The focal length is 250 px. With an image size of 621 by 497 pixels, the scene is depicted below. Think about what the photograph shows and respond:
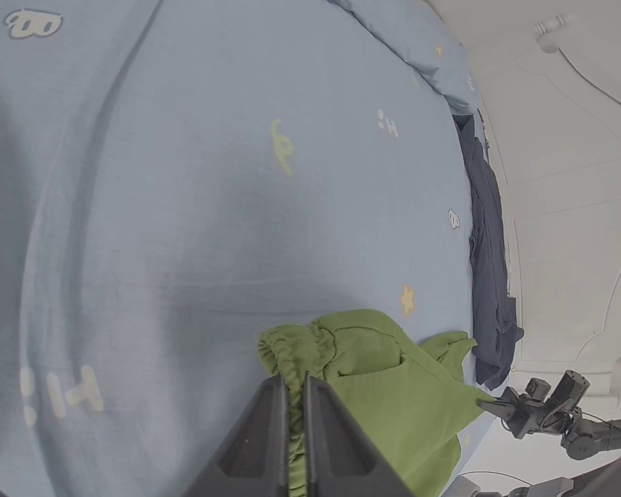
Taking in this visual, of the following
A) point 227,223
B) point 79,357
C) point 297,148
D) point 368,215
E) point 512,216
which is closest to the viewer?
point 79,357

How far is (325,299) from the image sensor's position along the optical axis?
0.215 m

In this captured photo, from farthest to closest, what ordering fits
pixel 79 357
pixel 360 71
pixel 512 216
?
pixel 512 216 → pixel 360 71 → pixel 79 357

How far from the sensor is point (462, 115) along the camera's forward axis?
60.9 cm

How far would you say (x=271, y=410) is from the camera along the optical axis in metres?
0.069

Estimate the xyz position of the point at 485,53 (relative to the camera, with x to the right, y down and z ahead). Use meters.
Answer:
(0.805, -0.875, 0.838)

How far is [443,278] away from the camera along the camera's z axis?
382 mm

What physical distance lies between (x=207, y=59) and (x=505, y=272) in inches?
37.01

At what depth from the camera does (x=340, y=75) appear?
282mm

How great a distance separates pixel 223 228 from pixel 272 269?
0.046 m

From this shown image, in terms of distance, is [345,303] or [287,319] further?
[345,303]

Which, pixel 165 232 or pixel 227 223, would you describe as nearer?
pixel 165 232

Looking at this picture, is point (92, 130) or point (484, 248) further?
point (484, 248)

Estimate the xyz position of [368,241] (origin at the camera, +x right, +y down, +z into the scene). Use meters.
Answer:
(0.061, -0.007, 0.264)

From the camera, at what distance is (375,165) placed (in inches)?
11.58

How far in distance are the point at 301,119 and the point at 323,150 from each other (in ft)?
0.119

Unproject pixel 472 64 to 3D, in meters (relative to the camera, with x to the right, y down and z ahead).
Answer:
(0.759, -0.838, 0.898)

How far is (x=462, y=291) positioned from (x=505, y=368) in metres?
0.368

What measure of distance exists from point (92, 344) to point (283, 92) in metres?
0.248

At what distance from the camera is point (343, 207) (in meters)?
0.245

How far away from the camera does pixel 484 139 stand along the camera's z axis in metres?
0.800

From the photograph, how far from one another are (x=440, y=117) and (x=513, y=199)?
0.546m

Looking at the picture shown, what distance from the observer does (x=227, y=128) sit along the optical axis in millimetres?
175
